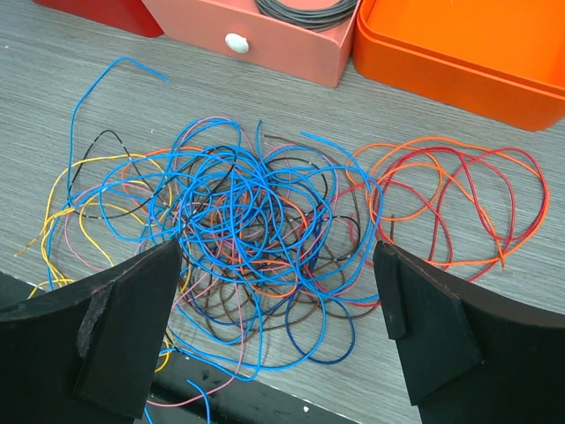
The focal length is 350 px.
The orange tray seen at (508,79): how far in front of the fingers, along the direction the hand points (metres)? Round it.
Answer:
About 0.15 metres.
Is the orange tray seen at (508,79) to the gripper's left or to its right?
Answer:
I'd say right.
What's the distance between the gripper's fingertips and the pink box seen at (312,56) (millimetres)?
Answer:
It's 197 millimetres.
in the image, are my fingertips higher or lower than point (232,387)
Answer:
The fingertips are higher in the image.
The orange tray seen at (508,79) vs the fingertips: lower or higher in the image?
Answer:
The orange tray seen at (508,79) is higher in the image.
